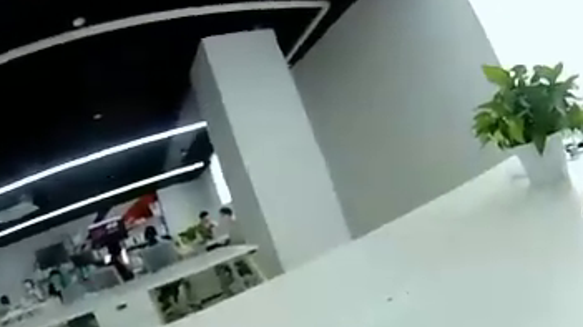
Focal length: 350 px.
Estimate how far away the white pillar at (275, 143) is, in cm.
368.9
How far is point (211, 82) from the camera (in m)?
3.430
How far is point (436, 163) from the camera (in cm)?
291.0
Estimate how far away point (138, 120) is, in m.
4.462
